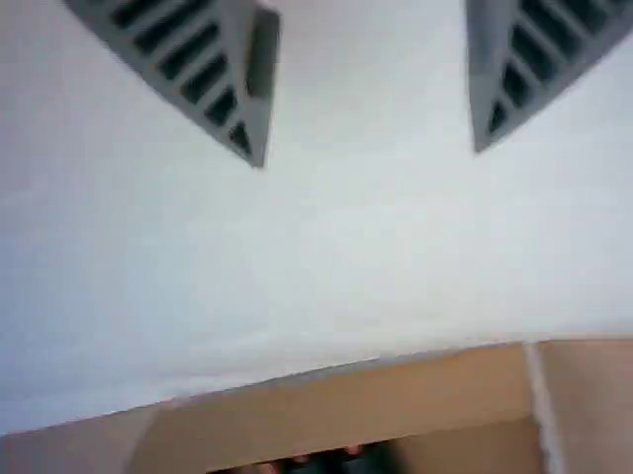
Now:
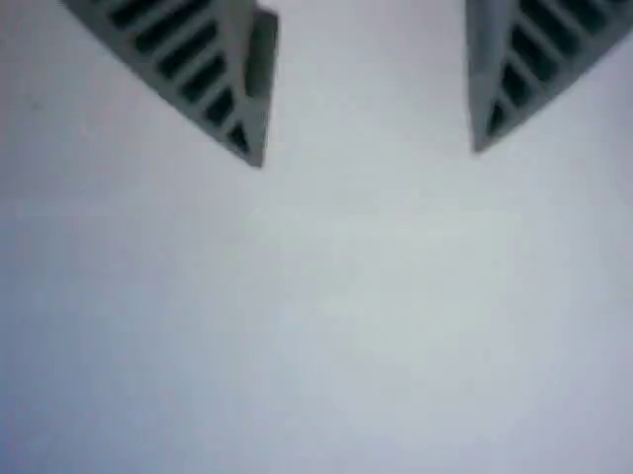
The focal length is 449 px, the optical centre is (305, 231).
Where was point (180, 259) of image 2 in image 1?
[134, 404]
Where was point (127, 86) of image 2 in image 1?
[84, 273]
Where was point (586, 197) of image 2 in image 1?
[402, 321]
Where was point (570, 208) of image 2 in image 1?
[392, 331]
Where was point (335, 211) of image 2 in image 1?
[239, 353]
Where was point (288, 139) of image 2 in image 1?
[204, 301]
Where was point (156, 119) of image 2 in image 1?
[108, 298]
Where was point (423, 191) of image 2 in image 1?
[298, 329]
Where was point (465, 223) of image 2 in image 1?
[325, 350]
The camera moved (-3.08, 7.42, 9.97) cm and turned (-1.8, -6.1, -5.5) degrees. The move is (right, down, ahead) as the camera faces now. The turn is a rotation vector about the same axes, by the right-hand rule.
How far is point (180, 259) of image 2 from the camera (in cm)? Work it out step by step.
Match in image 1: (134, 404)
Lens distortion: small
Without the rotation = (134, 404) rotated by (1.8, 6.1, 5.5) degrees = (174, 368)
Disparity in y = 368 - 259 = 109 px
Pixels from centre = 368 - 231 = 137 px
Depth = (focal length * move down - pixels from centre * move ahead) / disparity = (449 * 7.42 - 137 * 9.97) / 109 = (3331.58 - 1365.89) / 109 = 1965.69 / 109 = 18.0 cm
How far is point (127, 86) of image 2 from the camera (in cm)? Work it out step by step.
Match in image 1: (84, 273)
Lens distortion: small
Without the rotation = (84, 273) rotated by (1.8, 6.1, 5.5) degrees = (139, 239)
Disparity in y = 239 - 86 = 153 px
Pixels from centre = 239 - 231 = 8 px
Depth = (focal length * move down - pixels from centre * move ahead) / disparity = (449 * 7.42 - 8 * 9.97) / 153 = (3331.58 - 79.76) / 153 = 3251.82 / 153 = 21.3 cm
